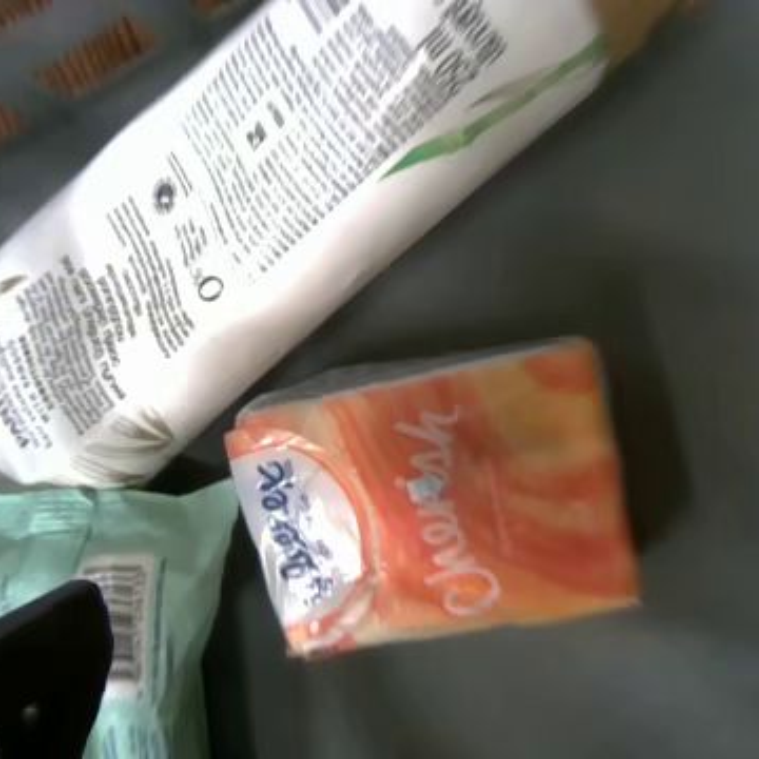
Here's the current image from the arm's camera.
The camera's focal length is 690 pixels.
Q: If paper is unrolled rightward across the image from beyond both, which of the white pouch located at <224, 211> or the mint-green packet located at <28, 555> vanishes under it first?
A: The mint-green packet
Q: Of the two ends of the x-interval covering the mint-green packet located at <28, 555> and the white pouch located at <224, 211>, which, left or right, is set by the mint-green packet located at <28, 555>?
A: Left
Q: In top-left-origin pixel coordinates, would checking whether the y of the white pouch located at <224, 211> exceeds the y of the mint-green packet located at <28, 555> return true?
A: No
